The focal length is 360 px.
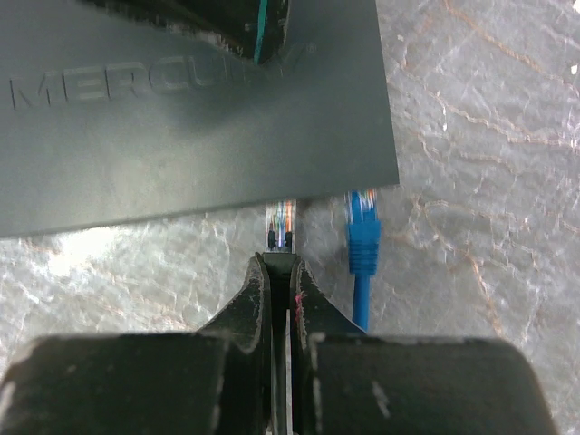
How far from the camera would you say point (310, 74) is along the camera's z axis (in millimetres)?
129

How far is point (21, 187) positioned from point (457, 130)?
0.577 feet

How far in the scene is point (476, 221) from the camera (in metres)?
0.16

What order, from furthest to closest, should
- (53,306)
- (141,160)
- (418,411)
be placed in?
(53,306), (141,160), (418,411)

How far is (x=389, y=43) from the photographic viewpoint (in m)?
0.16

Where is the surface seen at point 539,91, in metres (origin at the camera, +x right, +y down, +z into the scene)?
(0.115, -0.058, 0.160)

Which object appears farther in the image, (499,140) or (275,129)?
(499,140)

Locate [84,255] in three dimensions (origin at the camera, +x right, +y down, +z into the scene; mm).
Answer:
(-86, 16, 149)

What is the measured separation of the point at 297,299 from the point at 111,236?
0.308ft

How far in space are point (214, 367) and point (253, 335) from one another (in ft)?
0.14

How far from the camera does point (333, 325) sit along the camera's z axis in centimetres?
8.0

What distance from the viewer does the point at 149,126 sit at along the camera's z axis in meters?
0.12

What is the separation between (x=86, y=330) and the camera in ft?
0.49

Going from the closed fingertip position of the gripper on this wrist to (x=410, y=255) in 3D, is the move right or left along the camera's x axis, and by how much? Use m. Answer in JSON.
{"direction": "right", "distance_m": 0.056}

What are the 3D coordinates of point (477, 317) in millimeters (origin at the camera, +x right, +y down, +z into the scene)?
(86, 45, 160)

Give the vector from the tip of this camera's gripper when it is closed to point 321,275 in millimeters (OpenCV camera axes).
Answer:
(16, 4, 6)

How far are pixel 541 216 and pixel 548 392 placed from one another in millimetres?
82

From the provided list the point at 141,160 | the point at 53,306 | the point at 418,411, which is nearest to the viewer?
the point at 418,411

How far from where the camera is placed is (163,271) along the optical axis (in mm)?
151

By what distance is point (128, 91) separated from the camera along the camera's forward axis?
124 millimetres

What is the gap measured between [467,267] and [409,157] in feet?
0.19

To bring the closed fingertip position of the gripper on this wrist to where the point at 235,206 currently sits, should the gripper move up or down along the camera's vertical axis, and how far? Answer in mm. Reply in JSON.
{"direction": "up", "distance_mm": 25}

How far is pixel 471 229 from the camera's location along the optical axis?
159 mm

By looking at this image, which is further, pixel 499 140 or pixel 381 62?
pixel 499 140

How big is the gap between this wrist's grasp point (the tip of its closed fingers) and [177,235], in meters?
0.05

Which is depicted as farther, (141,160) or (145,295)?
(145,295)

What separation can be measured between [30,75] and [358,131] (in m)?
0.12
